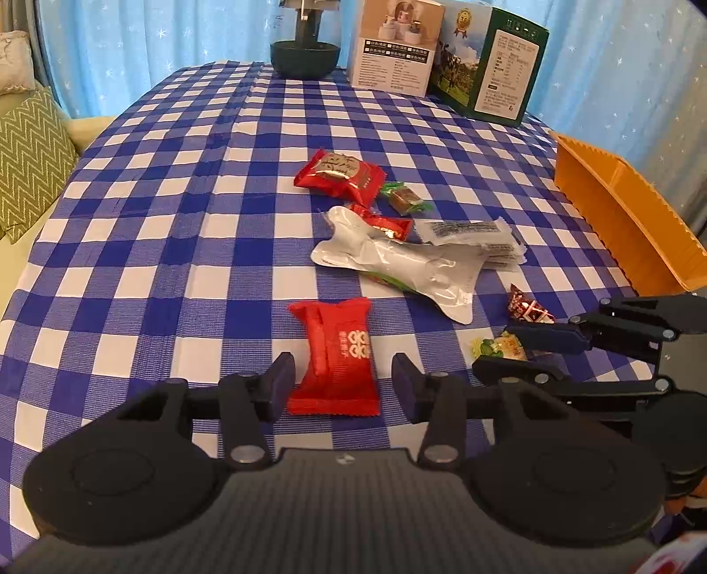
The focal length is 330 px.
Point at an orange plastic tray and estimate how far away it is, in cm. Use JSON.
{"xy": [617, 222], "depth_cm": 26.4}
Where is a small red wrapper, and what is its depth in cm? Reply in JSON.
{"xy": [337, 383], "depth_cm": 15.0}
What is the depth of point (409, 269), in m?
0.20
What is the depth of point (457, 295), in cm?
21.2
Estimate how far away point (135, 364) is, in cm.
15.4
